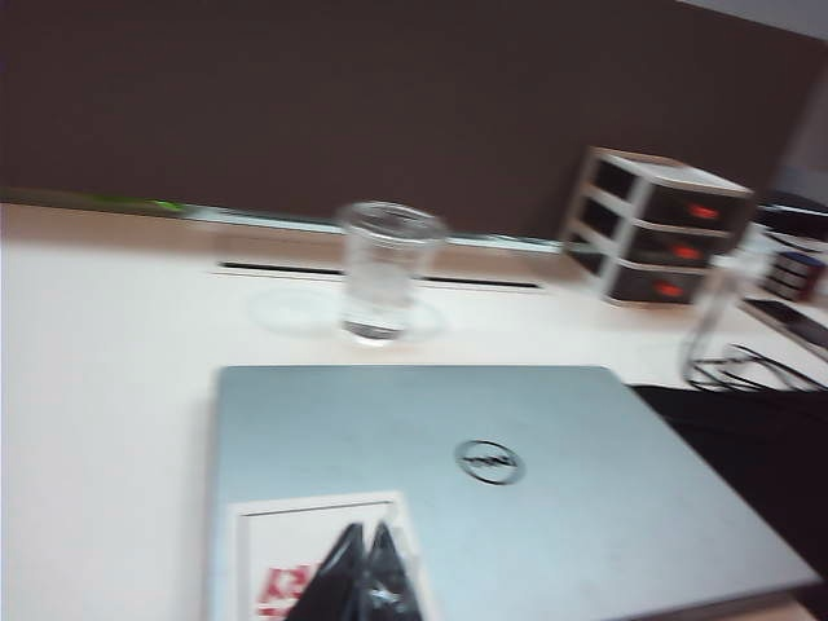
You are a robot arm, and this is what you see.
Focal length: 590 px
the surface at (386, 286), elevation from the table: 60 millimeters
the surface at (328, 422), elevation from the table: 21 millimeters
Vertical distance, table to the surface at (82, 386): 0 millimeters
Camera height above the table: 247 millimeters
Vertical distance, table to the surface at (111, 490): 0 millimeters
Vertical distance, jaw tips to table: 172 millimeters
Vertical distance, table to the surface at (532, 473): 20 millimeters
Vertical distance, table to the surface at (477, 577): 20 millimeters
